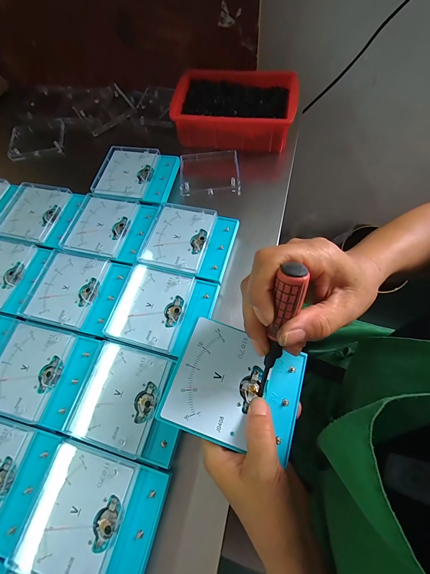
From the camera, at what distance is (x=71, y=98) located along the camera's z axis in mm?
538

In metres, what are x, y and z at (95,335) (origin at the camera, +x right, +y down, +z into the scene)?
(-0.141, 0.057, 0.315)

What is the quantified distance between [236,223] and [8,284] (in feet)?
1.03

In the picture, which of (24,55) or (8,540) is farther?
(24,55)

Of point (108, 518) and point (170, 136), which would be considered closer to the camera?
point (108, 518)

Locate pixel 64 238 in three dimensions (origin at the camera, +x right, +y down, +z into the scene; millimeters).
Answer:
(-213, -69, 378)

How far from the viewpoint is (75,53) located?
50.8cm

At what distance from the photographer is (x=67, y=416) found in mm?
278

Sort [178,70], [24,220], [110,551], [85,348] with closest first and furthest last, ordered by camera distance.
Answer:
[110,551] → [85,348] → [24,220] → [178,70]

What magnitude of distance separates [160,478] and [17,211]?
409mm

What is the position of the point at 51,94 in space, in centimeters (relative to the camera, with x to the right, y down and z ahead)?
(-34.4, -40.4, 56.1)

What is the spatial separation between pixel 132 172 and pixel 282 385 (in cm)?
37.6

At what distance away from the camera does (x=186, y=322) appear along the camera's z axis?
317mm

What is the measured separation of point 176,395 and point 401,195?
0.90 meters

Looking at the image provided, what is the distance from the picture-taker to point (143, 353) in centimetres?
29.9

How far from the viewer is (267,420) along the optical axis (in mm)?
211

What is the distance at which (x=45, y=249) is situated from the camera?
1.225ft

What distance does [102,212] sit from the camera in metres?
0.39

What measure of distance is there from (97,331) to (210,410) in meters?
0.17

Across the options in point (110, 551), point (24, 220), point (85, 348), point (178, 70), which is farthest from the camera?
point (178, 70)

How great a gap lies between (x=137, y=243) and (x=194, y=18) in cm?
36.3

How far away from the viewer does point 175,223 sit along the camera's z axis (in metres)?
0.37

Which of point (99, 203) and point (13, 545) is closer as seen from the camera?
point (13, 545)
